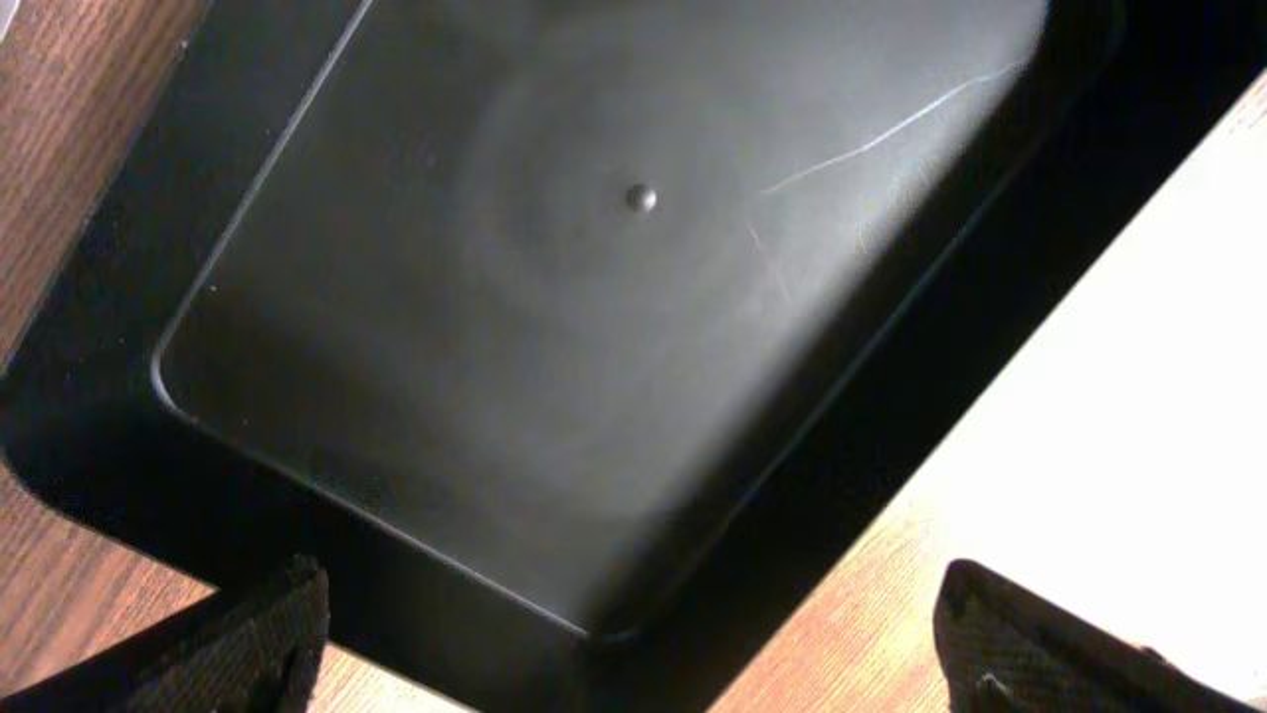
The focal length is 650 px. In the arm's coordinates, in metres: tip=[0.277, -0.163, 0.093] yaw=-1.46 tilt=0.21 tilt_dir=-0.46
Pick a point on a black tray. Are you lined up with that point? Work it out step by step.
Black tray: pixel (551, 288)
Spot straight below the gripper: (590, 387)
Gap right in the image ≈ -0.011 m
Gap up in the image ≈ 0.030 m
Image right, in the arm's axes = (cos(yaw), sin(yaw)) = (cos(-1.46), sin(-1.46)) = (0.111, -0.994)
Image up, in the arm's axes = (-sin(yaw), cos(yaw)) = (0.994, 0.111)
Move = gap right × image right + gap up × image up = -0.011 × (0.111, -0.994) + 0.030 × (0.994, 0.111) = (0.029, 0.014) m
Goal = tip + move = (0.277, -0.163) + (0.029, 0.014) = (0.306, -0.149) m
Length of the move = √(0.029² + 0.014²) = 0.032 m
Lined up (within 0.02 m)? 0.032 ≥ 0.02, so no
